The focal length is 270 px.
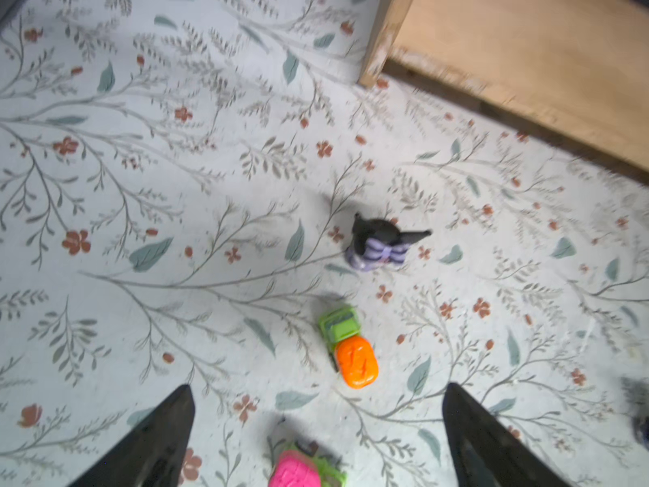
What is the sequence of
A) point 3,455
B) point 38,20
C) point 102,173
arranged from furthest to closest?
point 38,20 > point 102,173 > point 3,455

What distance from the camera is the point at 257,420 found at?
0.623ft

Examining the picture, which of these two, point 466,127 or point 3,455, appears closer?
point 3,455

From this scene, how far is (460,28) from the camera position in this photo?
0.241 metres

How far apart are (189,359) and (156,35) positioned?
274mm

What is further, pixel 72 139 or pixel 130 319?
pixel 72 139

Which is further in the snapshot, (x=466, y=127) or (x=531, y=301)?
(x=466, y=127)

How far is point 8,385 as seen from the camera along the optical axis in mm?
166

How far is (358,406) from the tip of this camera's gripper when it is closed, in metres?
0.132

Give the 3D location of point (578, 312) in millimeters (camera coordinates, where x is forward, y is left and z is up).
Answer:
(270, -245, -62)

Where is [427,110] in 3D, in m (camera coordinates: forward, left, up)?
(0.299, -0.111, 0.134)

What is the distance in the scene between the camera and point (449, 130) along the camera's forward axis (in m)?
0.298

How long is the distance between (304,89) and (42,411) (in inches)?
12.03

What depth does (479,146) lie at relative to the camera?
30.1cm

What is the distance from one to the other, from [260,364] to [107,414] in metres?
0.099

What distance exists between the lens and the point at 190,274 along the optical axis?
205mm

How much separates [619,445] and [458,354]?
16.2 cm

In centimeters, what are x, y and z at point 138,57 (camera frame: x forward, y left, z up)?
(24.3, 16.8, 15.7)

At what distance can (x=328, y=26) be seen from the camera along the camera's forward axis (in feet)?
0.987

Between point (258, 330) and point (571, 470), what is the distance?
27.7cm

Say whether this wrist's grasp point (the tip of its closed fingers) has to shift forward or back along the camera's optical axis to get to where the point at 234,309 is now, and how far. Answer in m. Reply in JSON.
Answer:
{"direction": "forward", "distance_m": 0.112}

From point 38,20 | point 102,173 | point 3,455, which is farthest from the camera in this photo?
point 38,20

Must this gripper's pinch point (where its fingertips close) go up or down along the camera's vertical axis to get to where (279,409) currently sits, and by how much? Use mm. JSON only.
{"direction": "down", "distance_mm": 60}

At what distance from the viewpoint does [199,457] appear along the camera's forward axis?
0.582 feet

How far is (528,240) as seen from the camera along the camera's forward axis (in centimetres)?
28.1

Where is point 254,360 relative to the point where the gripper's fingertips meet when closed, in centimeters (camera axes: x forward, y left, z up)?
(10.5, 4.9, -3.0)

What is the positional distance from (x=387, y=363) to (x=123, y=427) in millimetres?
187
